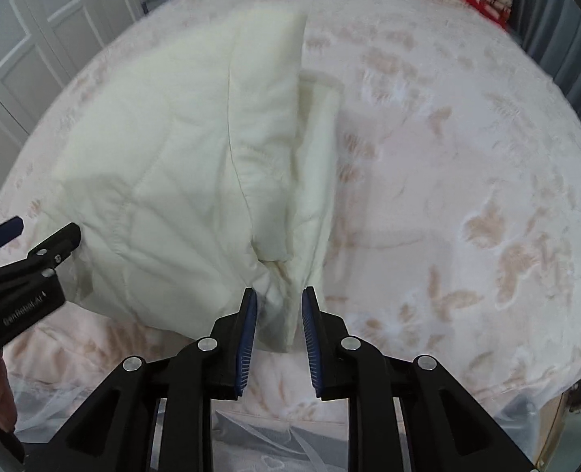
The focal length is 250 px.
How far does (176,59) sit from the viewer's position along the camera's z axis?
0.471ft

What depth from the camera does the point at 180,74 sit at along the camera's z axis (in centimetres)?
13.9

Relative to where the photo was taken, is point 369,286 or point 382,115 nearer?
point 369,286

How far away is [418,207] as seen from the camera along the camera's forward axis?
22.4 cm

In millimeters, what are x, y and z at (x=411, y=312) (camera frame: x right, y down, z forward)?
(102, 64, 188)

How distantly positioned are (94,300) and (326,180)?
0.18m

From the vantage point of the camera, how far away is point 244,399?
0.569ft

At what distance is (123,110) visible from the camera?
0.14 metres

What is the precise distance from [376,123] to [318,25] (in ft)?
1.13

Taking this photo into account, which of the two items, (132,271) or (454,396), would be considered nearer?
(454,396)

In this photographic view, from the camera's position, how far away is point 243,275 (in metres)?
0.13

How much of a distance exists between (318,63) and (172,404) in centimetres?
42.9

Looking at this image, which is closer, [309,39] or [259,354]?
[259,354]

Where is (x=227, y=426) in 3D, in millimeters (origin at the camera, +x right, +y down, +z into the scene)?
(-53, 166, 168)

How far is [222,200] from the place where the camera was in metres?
0.13

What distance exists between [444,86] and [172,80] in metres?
0.41

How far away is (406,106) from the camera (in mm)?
283

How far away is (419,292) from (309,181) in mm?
135

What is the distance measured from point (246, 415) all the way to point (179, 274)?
0.14 m

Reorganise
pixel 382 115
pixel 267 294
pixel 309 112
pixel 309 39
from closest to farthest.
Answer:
pixel 267 294 < pixel 309 112 < pixel 382 115 < pixel 309 39

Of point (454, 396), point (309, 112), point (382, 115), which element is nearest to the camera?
point (454, 396)

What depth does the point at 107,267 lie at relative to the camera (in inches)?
5.19

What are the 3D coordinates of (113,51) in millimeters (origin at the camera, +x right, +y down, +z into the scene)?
(-519, -551, 452)
